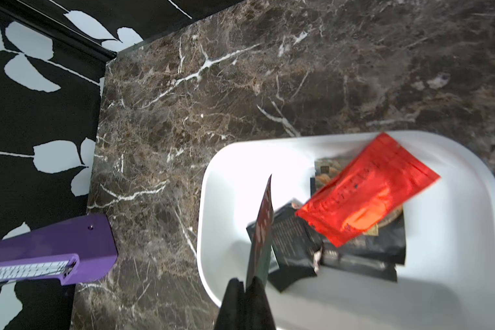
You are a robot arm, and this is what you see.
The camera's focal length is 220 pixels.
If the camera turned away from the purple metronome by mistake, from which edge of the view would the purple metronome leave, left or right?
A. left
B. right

A

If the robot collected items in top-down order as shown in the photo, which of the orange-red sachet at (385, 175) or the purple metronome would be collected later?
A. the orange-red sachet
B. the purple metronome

B

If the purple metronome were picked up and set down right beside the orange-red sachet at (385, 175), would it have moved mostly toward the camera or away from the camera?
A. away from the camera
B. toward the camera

B

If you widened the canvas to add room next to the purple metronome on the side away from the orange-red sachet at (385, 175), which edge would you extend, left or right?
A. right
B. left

B

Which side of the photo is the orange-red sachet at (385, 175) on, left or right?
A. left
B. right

B

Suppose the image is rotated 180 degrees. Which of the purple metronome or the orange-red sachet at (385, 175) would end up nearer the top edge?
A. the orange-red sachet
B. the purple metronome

B

